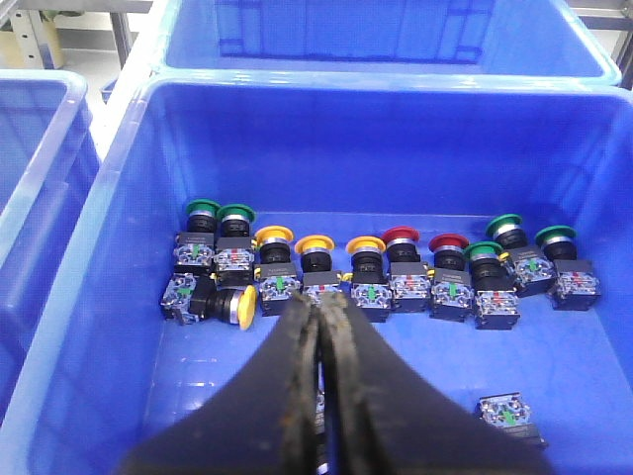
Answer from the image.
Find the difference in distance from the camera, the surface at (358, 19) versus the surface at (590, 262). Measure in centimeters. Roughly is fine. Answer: 22cm
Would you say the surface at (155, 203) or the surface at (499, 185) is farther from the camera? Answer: The surface at (499, 185)
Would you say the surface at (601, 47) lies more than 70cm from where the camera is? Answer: No
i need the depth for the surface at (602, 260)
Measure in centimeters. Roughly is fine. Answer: 45cm
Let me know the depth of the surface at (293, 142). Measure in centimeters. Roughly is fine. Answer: 45cm
